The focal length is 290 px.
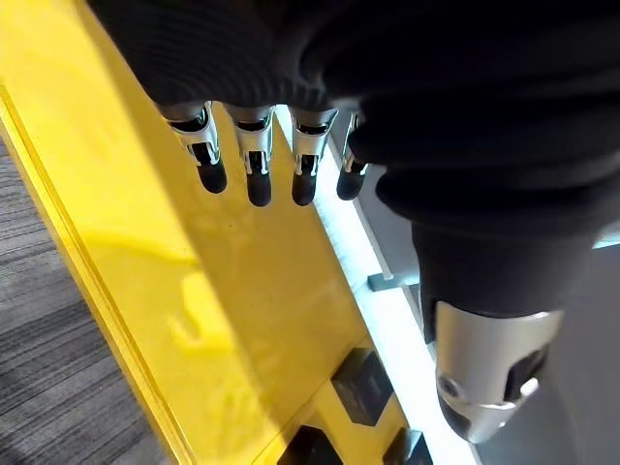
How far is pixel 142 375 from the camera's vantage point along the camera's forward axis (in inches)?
13.60

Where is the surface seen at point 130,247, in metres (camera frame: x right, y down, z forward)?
(-0.229, 0.005, 0.362)

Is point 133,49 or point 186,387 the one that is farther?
point 186,387

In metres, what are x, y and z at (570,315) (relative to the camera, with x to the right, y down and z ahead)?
(0.666, 0.186, 0.758)

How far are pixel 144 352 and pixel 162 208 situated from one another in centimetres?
18.3

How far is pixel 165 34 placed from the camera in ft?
0.197

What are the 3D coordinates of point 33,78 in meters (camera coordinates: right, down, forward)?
(-0.320, -0.188, 0.327)

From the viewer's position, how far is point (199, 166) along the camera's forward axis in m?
0.151

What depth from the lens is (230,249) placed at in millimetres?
448

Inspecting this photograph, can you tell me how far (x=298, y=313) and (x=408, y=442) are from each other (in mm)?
389

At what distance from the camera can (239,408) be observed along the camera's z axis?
16.01 inches

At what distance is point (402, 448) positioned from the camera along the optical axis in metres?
0.612

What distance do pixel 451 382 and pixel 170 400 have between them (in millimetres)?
381

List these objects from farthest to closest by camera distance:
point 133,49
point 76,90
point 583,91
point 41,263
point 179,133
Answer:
point 41,263 > point 76,90 > point 179,133 > point 133,49 > point 583,91

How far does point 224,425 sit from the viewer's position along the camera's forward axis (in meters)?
0.389

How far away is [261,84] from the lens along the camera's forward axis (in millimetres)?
71

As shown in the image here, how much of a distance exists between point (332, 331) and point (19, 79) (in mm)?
551

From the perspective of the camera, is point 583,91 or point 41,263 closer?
point 583,91

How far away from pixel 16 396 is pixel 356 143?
24.48 inches

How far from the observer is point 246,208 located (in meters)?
0.482

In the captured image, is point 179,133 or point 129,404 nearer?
point 179,133

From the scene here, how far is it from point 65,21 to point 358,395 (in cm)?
69.9

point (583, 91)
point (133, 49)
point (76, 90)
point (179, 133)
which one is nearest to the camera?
point (583, 91)
